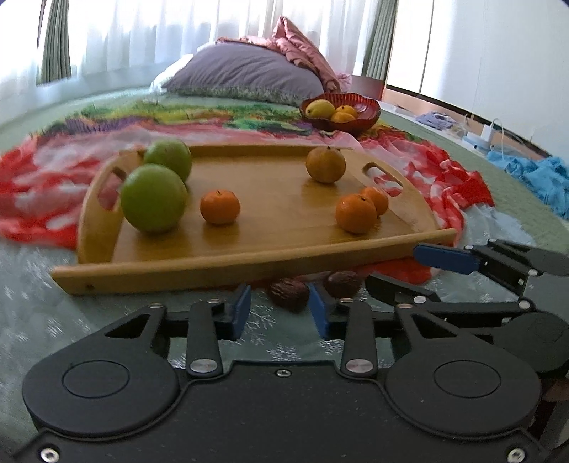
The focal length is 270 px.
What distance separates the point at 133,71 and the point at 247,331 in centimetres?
177.6

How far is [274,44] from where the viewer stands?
106.0cm

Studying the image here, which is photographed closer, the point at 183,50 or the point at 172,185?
the point at 172,185

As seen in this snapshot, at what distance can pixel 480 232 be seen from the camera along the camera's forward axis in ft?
0.961

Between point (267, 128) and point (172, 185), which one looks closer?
point (172, 185)

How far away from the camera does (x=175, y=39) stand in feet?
4.073

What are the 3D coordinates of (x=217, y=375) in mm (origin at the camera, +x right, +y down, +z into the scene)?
(-16, 37, 57)

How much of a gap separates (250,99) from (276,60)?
220 mm

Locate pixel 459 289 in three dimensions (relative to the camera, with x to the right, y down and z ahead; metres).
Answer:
(0.166, 0.061, 0.205)

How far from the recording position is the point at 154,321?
7.8cm

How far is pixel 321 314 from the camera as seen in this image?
104 millimetres

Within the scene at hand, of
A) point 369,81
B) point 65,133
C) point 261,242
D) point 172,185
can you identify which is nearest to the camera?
point 172,185

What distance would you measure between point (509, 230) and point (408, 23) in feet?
5.466

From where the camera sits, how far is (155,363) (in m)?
0.056

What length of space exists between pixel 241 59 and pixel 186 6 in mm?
817

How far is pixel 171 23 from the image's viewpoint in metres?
1.167

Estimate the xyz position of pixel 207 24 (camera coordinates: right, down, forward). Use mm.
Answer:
(-468, -1228, 1243)

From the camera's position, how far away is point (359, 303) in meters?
0.097

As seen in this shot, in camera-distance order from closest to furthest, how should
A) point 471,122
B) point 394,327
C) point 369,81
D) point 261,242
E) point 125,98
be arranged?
1. point 394,327
2. point 261,242
3. point 125,98
4. point 471,122
5. point 369,81

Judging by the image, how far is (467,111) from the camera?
1023mm

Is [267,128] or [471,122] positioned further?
[471,122]

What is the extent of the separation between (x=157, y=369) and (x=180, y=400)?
12mm

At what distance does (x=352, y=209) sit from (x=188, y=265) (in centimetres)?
15.2
